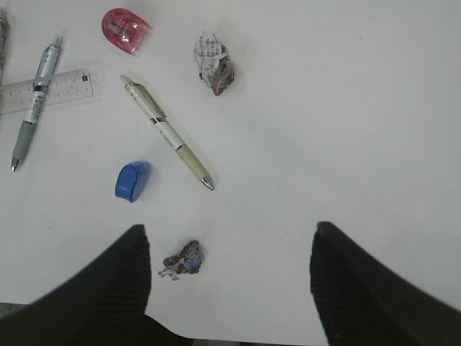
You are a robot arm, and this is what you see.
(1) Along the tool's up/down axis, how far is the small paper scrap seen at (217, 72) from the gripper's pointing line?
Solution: Up 0.4 in
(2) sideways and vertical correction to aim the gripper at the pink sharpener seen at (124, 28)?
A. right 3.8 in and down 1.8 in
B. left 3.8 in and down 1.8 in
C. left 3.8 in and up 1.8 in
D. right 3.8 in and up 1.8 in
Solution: C
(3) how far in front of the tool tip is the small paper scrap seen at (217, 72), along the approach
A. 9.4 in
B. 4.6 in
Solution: A
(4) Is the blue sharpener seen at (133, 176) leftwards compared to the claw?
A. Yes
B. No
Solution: A
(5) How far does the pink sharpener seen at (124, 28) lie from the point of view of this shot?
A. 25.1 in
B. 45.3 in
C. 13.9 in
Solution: C
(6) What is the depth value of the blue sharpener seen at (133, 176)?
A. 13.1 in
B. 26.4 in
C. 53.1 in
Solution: A
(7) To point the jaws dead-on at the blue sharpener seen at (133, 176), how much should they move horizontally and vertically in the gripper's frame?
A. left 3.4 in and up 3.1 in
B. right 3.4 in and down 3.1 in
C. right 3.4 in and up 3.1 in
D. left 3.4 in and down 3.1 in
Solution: D
